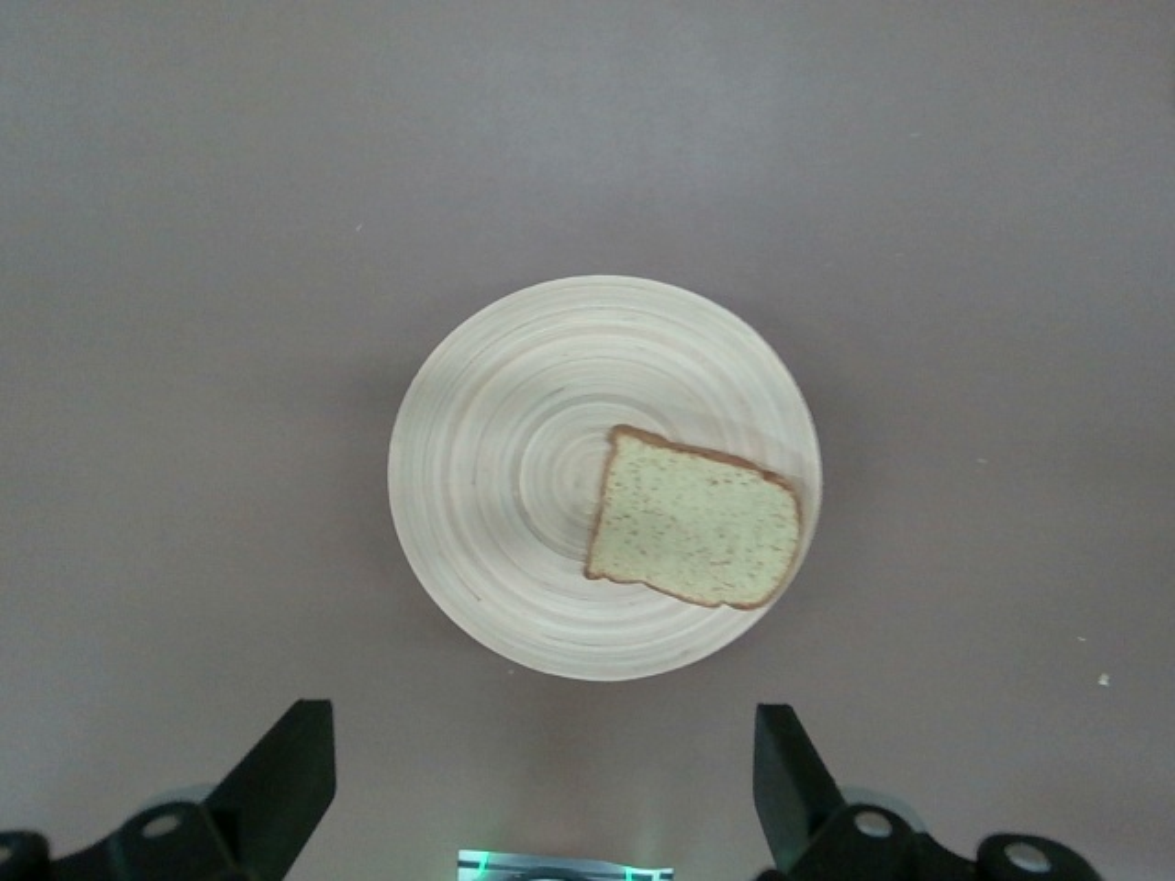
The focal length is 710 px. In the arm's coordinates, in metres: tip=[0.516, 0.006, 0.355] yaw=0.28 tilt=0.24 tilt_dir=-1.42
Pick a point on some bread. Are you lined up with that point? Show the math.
Bread: at (698, 524)
Where the gripper would land: (592, 379)
Gap right in the picture ≈ 0.072 m
Gap up in the picture ≈ -0.096 m
Picture right, in the arm's axes = (cos(yaw), sin(yaw)) = (cos(0.28), sin(0.28)) = (0.961, 0.276)
Picture up, in the arm's axes = (-sin(yaw), cos(yaw)) = (-0.276, 0.961)
Move = gap right * picture right + gap up * picture up = 0.072 * (0.961, 0.276) + (-0.096) * (-0.276, 0.961) = (0.096, -0.072) m
Goal = tip + move = (0.516, 0.006) + (0.096, -0.072) = (0.612, -0.066) m
Distance to move = sqrt(0.096^2 + (-0.072)^2) = 0.120 m
Lined up (within 0.02 m)? 0.120 >= 0.02, so no
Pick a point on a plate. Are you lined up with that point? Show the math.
Plate: at (487, 496)
Where the gripper would land: (592, 379)
Gap right in the picture ≈ -0.077 m
Gap up in the picture ≈ -0.084 m
Picture right, in the arm's axes = (cos(yaw), sin(yaw)) = (cos(0.28), sin(0.28)) = (0.961, 0.276)
Picture up, in the arm's axes = (-sin(yaw), cos(yaw)) = (-0.276, 0.961)
Move = gap right * picture right + gap up * picture up = -0.077 * (0.961, 0.276) + (-0.084) * (-0.276, 0.961) = (-0.051, -0.102) m
Goal = tip + move = (0.516, 0.006) + (-0.051, -0.102) = (0.465, -0.096) m
Distance to move = sqrt((-0.051)^2 + (-0.102)^2) = 0.114 m
Lined up (within 0.02 m)? 0.114 >= 0.02, so no
